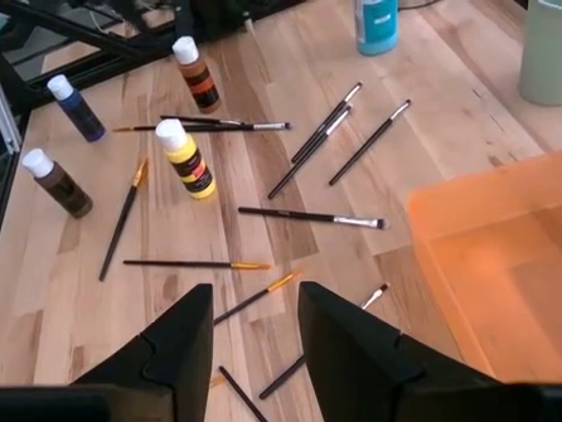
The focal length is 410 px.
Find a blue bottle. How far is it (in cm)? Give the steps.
Pixel: (373, 23)
Opposite edges: (355, 27), (396, 27)
Apparent span = 396 − 355 = 41 px
Real span ≈ 4.8 cm
Distance = focal length × real span ÷ apparent span = 410 × 4.8 ÷ 41 = 48.0 cm
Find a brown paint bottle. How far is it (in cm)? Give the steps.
Pixel: (194, 69)
Opposite edges: (179, 38), (213, 111)
Apparent span = √((213 − 179)² + (111 − 38)²) = 81 px
Real span ≈ 10.3 cm
Distance = focal length × real span ÷ apparent span = 410 × 10.3 ÷ 81 = 52.1 cm
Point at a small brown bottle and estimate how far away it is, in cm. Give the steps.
Pixel: (52, 176)
Opposite edges: (28, 153), (87, 212)
Apparent span = √((87 − 28)² + (212 − 153)²) = 83 px
Real span ≈ 10.0 cm
Distance = focal length × real span ÷ apparent span = 410 × 10.0 ÷ 83 = 49.4 cm
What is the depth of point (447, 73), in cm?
46.4
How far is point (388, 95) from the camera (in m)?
0.474
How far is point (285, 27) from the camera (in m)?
0.622
